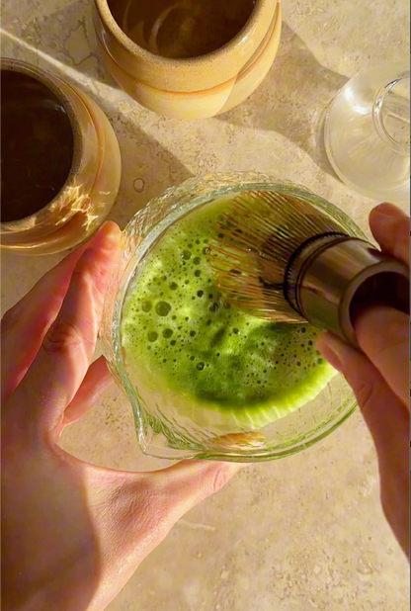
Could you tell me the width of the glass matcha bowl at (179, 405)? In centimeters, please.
about 12.5 cm
